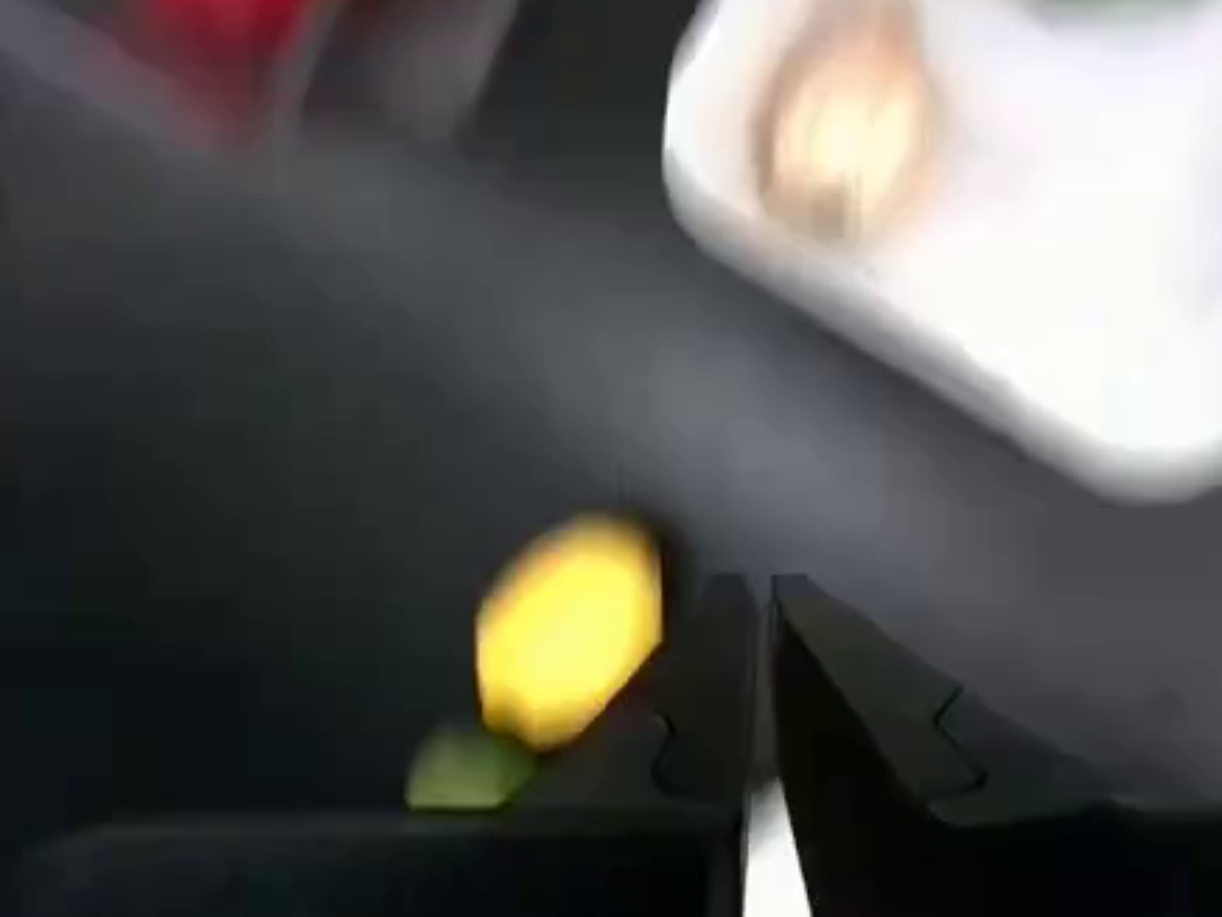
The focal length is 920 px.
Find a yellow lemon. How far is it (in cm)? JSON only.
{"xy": [573, 604], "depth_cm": 27.3}
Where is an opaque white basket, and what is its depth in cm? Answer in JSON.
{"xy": [1189, 141], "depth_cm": 22.5}
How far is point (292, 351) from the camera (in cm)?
32.9
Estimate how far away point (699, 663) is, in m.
0.080
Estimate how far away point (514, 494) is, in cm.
31.5
